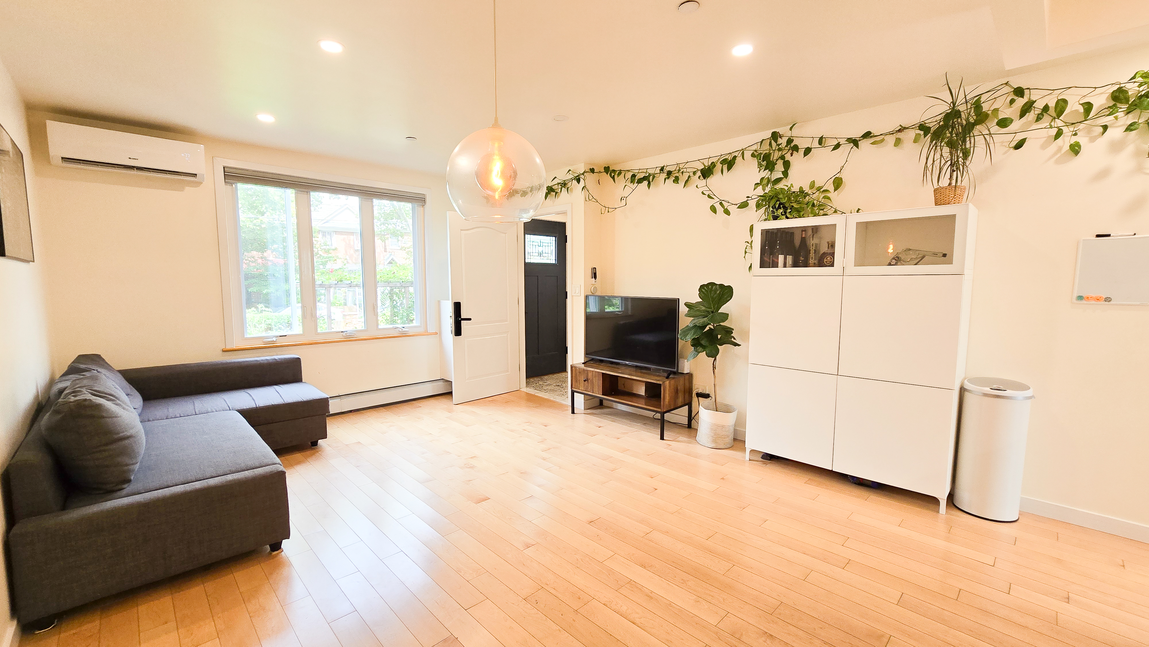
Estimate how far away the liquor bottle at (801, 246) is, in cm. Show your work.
Opposite edges: (804, 228), (801, 267)
True span ≈ 26.8 cm
Span in the image = √((804 - 801)² + (267 - 228)²) = 39 px
Focal length ≈ 460 px
Depth = focal length × true span / span in the image = 460 × 26.8 / 39 = 316.1 cm
